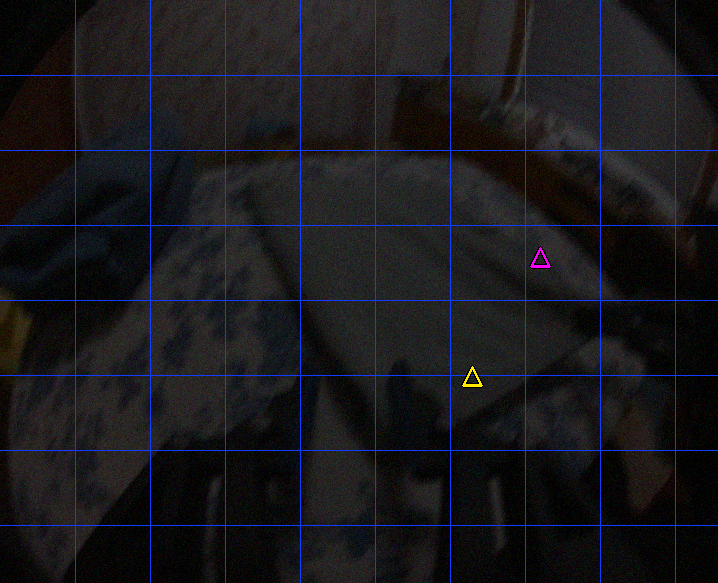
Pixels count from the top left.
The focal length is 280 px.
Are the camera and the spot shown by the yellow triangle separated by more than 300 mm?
no
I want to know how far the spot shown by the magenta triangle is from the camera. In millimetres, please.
around 264 mm
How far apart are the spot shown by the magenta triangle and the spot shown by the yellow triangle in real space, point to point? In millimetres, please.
around 209 mm
